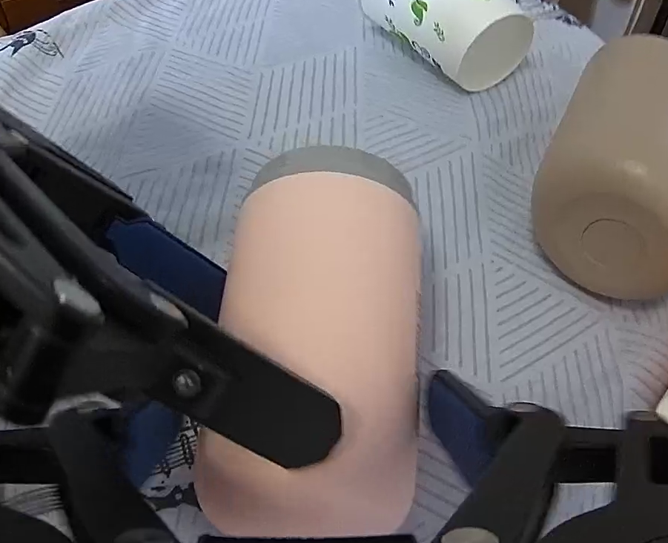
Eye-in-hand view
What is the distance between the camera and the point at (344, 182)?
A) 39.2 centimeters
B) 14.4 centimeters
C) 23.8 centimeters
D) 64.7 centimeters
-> B)
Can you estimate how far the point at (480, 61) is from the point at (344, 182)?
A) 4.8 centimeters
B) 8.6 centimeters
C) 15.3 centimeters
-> C)
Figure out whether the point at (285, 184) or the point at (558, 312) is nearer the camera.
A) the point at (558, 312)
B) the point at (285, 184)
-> B)
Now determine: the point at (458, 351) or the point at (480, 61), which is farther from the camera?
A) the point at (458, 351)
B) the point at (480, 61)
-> B)
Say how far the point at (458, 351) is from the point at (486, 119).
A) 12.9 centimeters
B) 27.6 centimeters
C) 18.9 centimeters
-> A)
